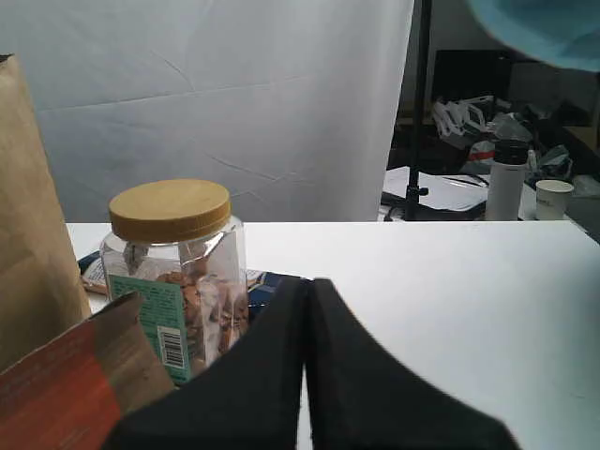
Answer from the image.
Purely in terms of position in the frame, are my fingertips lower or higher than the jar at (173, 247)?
In the frame, the fingertips appear lower than the jar at (173, 247).
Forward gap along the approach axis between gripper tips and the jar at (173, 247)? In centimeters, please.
22.0 centimeters from the fingertips.
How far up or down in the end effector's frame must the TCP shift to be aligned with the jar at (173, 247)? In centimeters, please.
Shift 7.9 centimeters down.
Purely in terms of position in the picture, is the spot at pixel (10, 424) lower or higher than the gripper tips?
The spot at pixel (10, 424) is lower in the picture.
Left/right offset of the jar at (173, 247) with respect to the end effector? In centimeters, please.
Something like 9.4 centimeters to the left.
